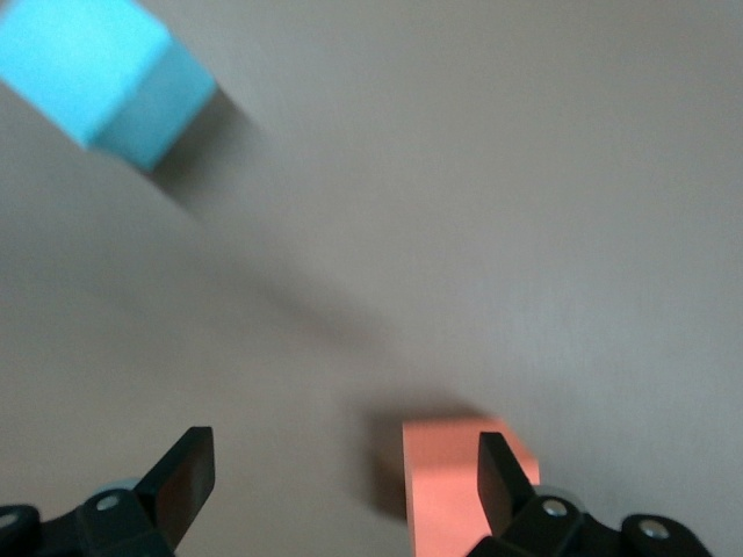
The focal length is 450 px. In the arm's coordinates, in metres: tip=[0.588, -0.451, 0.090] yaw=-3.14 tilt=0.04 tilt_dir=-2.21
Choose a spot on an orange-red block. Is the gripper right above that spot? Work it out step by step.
Orange-red block: pixel (447, 479)
Going straight down, the gripper lands at: (353, 383)
Offset right in the image: about 0.044 m
Offset up in the image: about -0.029 m
Image right, in the arm's axes = (cos(yaw), sin(yaw)) = (cos(-3.14), sin(-3.14)) = (-1.000, -0.002)
Image up, in the arm's axes = (-sin(yaw), cos(yaw)) = (0.002, -1.000)
Move = offset right * image right + offset up * image up = 0.044 * (-1.000, -0.002) + (-0.029) * (0.002, -1.000) = (-0.044, 0.029) m
Goal = tip + move = (0.588, -0.451) + (-0.044, 0.029) = (0.544, -0.422) m
Distance to move = sqrt((-0.044)^2 + 0.029^2) = 0.053 m
Lined up (within 0.02 m)? 0.053 >= 0.02, so no
